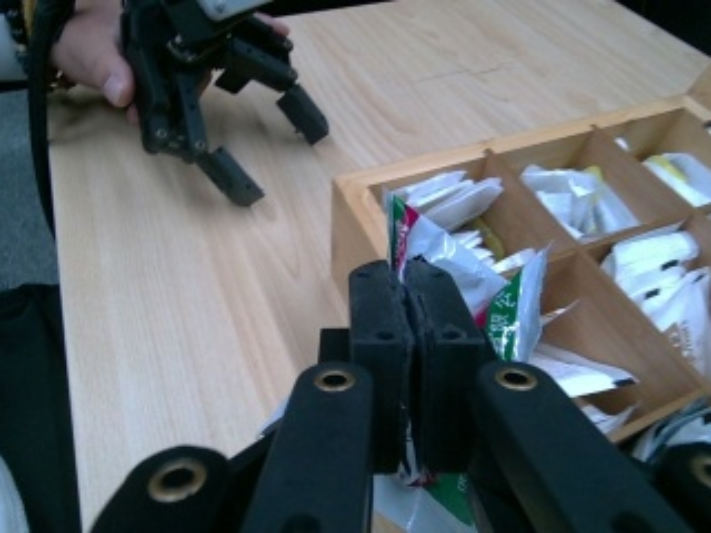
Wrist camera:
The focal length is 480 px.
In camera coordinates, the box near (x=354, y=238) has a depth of 223 mm.
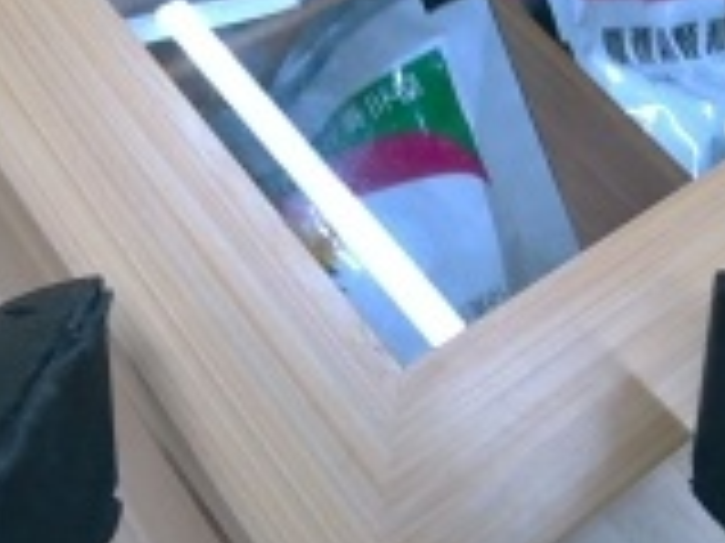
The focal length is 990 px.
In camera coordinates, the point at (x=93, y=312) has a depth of 86 mm.
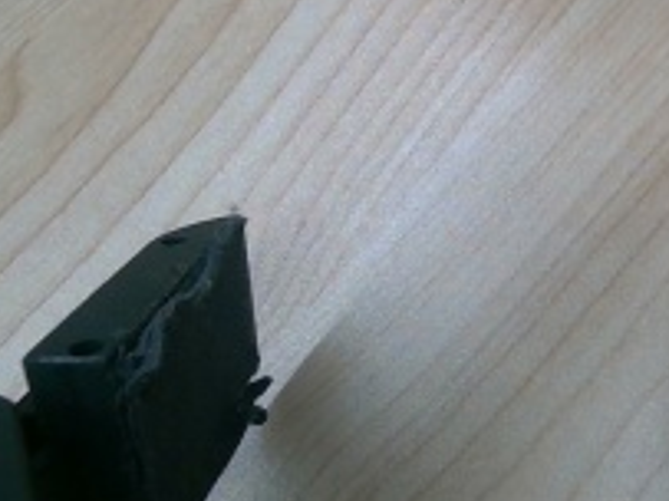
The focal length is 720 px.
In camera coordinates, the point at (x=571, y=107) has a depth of 118 mm.
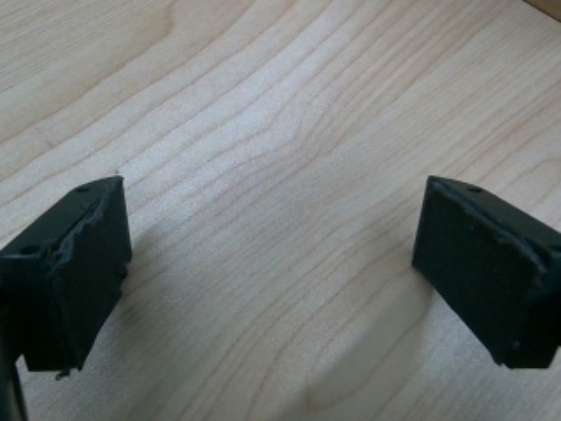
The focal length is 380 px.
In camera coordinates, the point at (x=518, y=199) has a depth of 115 mm.
